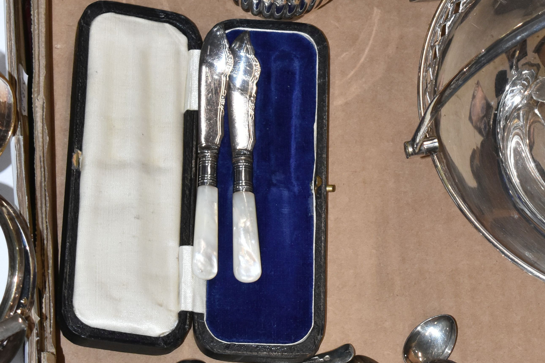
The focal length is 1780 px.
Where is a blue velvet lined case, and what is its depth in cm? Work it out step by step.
Position in the image: (276, 194)
Endpoints: (228, 359), (243, 19)
Apparent size = √((243 − 228)² + (359 − 19)²) = 340 px
Real size ≈ 16.4 cm
Depth = focal length × real size ÷ apparent size = 1780 × 16.4 ÷ 340 = 85.9 cm
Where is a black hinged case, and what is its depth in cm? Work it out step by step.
Position in the image: (160, 191)
Endpoints: (170, 12), (213, 356)
Apparent size = √((213 − 170)² + (356 − 12)²) = 347 px
Real size ≈ 16.7 cm
Depth = focal length × real size ÷ apparent size = 1780 × 16.7 ÷ 347 = 85.7 cm
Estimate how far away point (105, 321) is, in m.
0.824
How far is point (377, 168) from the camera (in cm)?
89.1
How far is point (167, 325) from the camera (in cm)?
83.2
